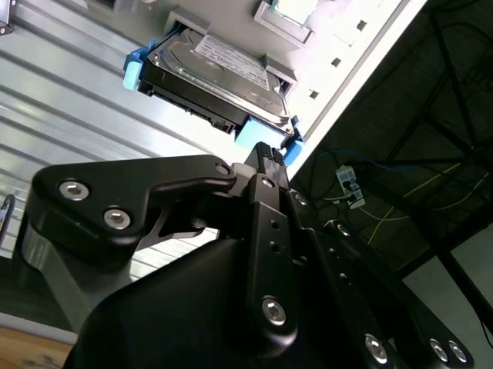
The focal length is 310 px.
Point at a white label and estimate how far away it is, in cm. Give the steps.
Pixel: (211, 48)
Endpoints: (200, 42), (267, 78)
Size in the image = √((267 - 200)² + (78 - 42)²) = 76 px
Actual size ≈ 6.0 cm
Depth = focal length · actual size / size in the image = 310 · 6.0 / 76 = 24.5 cm
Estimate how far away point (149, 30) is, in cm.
29.8
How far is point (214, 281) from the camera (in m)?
0.07
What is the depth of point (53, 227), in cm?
6.9
